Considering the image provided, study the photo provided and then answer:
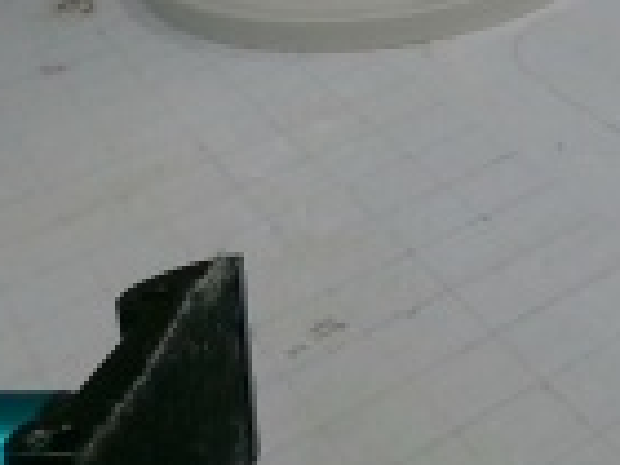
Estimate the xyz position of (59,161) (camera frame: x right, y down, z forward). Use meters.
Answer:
(-0.077, -0.022, 0.323)

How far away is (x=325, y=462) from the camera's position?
20.5cm

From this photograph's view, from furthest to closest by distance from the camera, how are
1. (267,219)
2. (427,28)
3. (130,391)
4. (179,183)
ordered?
1. (427,28)
2. (179,183)
3. (267,219)
4. (130,391)

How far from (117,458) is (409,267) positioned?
0.595 ft

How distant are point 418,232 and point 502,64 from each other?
9.3cm

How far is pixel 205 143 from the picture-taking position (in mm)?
316

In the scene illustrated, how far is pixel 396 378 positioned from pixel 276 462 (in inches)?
1.31

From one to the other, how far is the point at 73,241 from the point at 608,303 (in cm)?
15.2

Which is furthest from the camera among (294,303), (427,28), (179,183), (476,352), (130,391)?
(427,28)

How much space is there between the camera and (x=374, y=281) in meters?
0.249

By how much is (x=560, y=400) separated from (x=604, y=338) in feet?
0.072

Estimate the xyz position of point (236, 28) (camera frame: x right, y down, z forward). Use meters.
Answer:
(-0.025, -0.074, 0.363)

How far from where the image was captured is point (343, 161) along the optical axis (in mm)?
294

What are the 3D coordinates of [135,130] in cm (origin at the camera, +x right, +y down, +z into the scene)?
(-5.5, -3.3, 33.0)

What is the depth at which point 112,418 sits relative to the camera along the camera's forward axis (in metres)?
0.074

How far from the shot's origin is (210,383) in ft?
0.308

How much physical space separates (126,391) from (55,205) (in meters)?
0.235

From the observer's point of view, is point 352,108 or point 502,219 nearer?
point 502,219

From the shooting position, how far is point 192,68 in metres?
0.359

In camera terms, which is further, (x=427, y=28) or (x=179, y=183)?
(x=427, y=28)

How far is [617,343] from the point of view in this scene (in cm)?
21.4

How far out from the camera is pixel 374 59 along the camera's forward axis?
341 mm

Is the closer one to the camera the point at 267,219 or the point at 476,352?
the point at 476,352
